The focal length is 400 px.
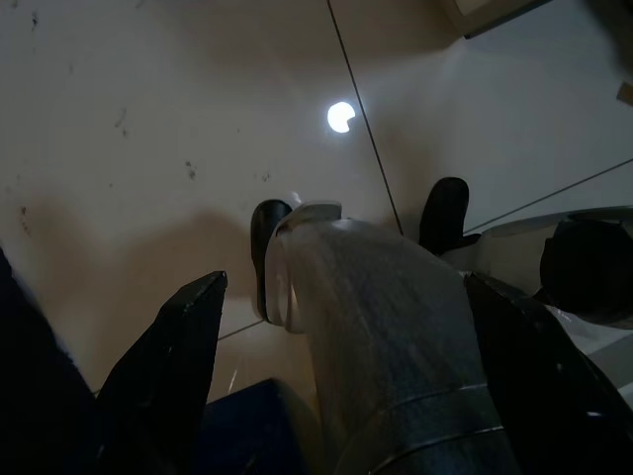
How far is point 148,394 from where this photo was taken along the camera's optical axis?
0.220 ft

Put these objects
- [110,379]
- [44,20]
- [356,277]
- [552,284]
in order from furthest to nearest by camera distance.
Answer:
[44,20] → [552,284] → [356,277] → [110,379]

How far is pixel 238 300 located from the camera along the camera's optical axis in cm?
58.0

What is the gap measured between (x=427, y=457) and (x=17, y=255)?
23.56 inches

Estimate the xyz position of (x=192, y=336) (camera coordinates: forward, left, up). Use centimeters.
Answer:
(8.5, 2.7, -2.1)

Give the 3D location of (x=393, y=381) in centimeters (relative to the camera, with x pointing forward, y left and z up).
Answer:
(10.8, -2.1, -3.9)

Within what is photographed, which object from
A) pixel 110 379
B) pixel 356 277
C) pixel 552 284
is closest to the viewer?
pixel 110 379

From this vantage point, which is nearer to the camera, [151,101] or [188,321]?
[188,321]

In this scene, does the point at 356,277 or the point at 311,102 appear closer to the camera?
the point at 356,277

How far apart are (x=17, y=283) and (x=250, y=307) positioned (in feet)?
1.017

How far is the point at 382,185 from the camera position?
0.601 m

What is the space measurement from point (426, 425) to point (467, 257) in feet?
1.414

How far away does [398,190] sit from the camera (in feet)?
1.981

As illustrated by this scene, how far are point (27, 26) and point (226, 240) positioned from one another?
1.184ft

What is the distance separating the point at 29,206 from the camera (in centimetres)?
51.1

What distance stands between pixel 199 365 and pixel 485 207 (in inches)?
24.69

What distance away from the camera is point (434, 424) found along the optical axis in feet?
0.315

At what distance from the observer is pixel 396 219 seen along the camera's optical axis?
604 mm

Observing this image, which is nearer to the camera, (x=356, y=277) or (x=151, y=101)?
(x=356, y=277)

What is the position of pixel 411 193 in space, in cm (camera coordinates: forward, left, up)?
(60.5, -14.4, 6.8)

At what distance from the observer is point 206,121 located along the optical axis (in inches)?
21.47

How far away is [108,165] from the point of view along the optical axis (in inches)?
20.80

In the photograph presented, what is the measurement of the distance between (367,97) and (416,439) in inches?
21.59
